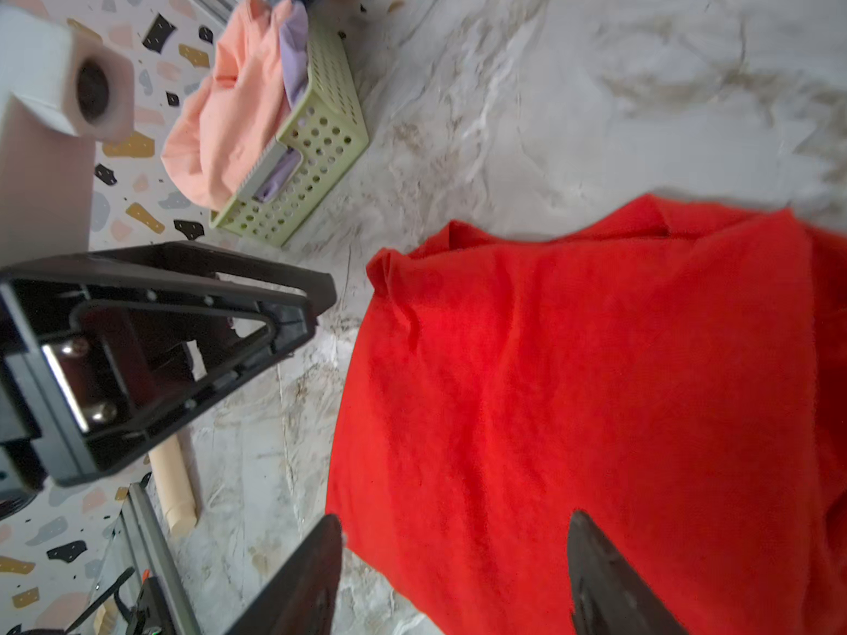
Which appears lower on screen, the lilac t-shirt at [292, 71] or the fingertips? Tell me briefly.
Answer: The fingertips are lower in the image.
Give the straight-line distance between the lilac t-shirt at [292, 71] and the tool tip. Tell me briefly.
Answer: About 0.418 m.
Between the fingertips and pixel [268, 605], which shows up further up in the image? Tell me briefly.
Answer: In the image, the fingertips appear further up.
